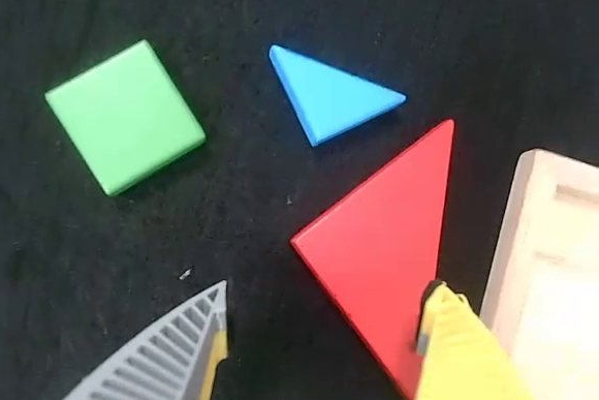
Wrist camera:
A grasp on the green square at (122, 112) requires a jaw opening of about 35 mm.
